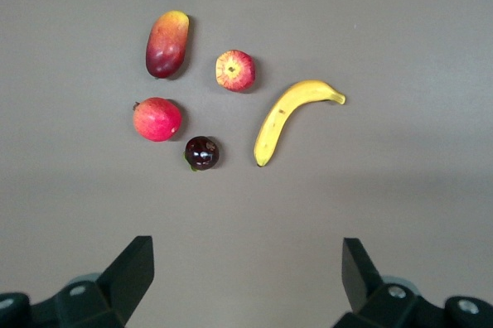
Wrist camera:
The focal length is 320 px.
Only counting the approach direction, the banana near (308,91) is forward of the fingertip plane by 39 cm.
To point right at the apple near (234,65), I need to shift 4 cm to the left and 14 cm up.
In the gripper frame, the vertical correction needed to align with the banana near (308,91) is 10 cm up.
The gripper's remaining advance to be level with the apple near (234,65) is 37 cm.
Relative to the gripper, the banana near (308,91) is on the right.
